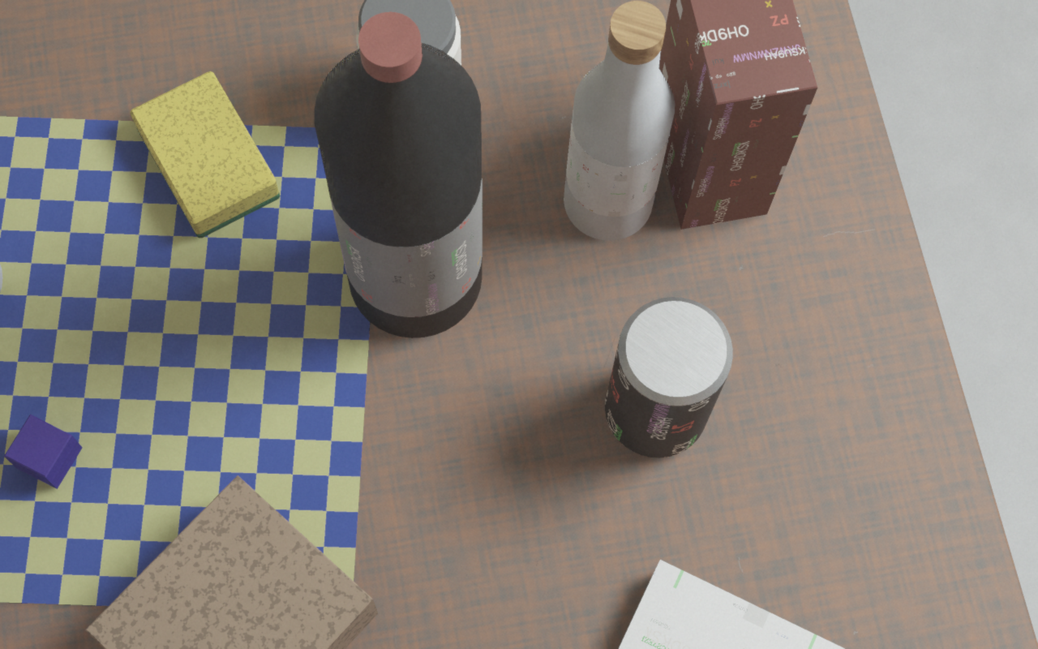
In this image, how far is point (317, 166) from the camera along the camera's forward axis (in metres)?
1.117

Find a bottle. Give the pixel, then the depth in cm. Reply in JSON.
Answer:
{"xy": [619, 129], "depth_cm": 96.3}

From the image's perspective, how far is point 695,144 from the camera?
1014 millimetres

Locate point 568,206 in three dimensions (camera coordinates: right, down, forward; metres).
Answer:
(0.032, -0.078, 1.098)

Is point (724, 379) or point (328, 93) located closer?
point (328, 93)

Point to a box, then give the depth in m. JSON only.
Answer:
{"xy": [732, 104], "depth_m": 0.941}

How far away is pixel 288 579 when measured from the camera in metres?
0.973

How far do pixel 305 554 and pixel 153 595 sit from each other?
0.297 feet

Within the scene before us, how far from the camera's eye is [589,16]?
116.2cm

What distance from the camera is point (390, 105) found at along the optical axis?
32.40 inches

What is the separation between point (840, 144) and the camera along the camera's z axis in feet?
3.714

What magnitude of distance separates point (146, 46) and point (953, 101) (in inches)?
39.18

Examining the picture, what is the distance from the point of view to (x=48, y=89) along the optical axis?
1.135 metres

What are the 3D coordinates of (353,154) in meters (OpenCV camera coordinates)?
(-0.085, -0.087, 0.851)

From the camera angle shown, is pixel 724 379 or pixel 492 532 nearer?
pixel 724 379

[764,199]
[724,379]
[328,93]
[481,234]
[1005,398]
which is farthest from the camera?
[1005,398]

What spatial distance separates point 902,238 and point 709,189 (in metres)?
0.150

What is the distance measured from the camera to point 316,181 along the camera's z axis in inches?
43.85

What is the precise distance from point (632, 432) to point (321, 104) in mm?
293
